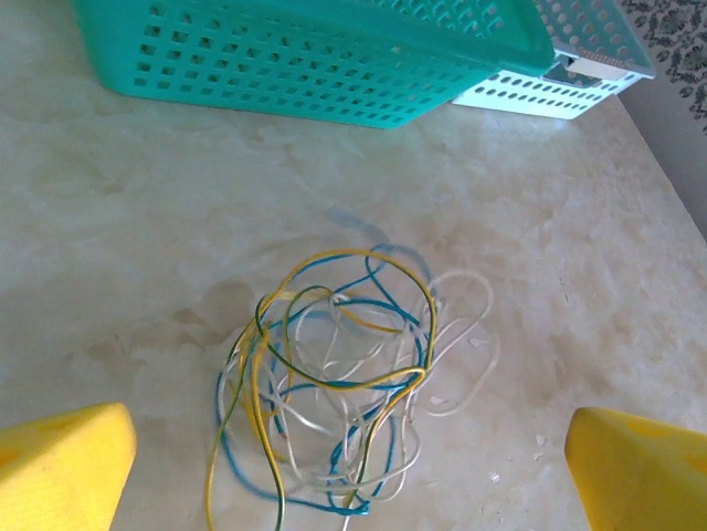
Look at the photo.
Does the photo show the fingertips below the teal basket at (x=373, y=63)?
yes
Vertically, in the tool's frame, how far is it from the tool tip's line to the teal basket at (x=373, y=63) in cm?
up 6.9 cm
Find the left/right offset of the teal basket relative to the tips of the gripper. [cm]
right 1.2 cm
